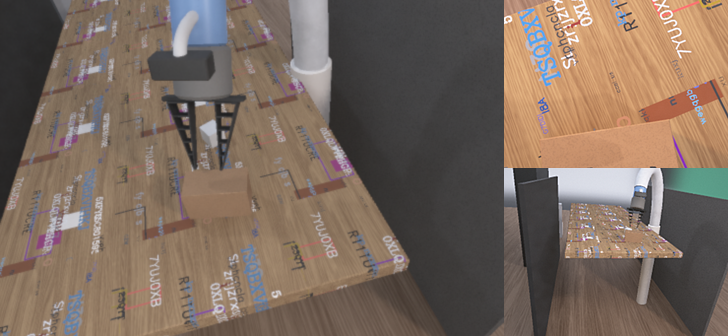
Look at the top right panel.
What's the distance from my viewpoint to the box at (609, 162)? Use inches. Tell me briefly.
Seen from the camera, the box at (609, 162) lies at a depth of 7 in.
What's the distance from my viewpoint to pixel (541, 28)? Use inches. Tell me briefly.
Seen from the camera, pixel (541, 28) lies at a depth of 10 in.
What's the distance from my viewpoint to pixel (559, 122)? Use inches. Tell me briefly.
Seen from the camera, pixel (559, 122) lies at a depth of 9 in.
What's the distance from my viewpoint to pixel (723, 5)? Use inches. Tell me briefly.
Seen from the camera, pixel (723, 5) lies at a depth of 11 in.
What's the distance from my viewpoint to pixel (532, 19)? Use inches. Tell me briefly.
Seen from the camera, pixel (532, 19) lies at a depth of 10 in.
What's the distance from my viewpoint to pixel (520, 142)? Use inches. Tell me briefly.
Seen from the camera, pixel (520, 142) lies at a depth of 9 in.
